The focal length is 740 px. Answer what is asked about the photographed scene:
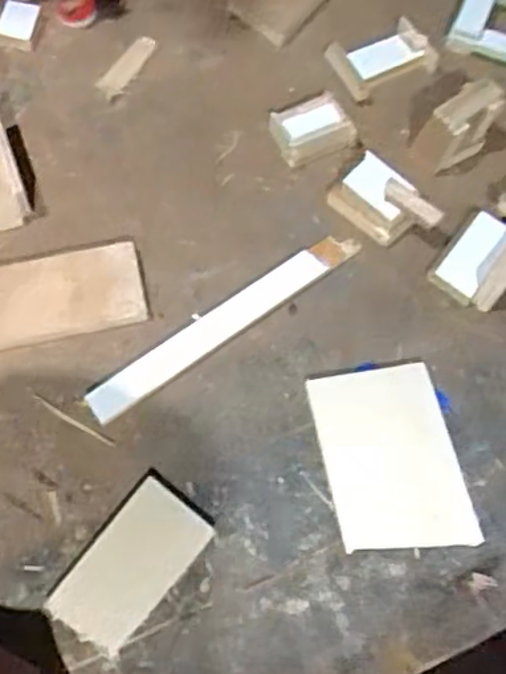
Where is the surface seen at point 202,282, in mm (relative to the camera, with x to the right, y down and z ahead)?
(-44, -47, 638)

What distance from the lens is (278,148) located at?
679 mm

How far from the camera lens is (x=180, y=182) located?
674 millimetres

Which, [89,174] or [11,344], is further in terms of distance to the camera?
[89,174]

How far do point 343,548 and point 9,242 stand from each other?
375mm

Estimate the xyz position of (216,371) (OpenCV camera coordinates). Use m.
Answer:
(-0.030, 0.027, 0.610)

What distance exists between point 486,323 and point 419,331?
58 mm

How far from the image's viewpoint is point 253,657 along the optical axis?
20.98 inches

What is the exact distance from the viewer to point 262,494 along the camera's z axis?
57.5 centimetres

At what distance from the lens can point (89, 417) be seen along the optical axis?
0.59 meters

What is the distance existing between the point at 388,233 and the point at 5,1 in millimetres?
458

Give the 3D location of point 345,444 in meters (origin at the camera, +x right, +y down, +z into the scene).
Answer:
(0.071, 0.082, 0.590)

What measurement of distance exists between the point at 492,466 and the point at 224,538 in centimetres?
21.0

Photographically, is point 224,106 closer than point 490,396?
No

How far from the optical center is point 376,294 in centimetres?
64.4

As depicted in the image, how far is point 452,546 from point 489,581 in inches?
1.34

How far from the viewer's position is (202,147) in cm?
68.0

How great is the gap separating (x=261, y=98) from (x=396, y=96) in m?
0.13

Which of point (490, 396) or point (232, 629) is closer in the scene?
point (232, 629)

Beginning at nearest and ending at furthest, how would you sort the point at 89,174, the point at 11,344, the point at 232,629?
the point at 232,629
the point at 11,344
the point at 89,174

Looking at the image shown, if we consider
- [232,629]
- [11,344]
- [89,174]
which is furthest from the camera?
[89,174]

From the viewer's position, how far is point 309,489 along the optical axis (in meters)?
0.58

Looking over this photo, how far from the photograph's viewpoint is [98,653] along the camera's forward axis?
523 millimetres
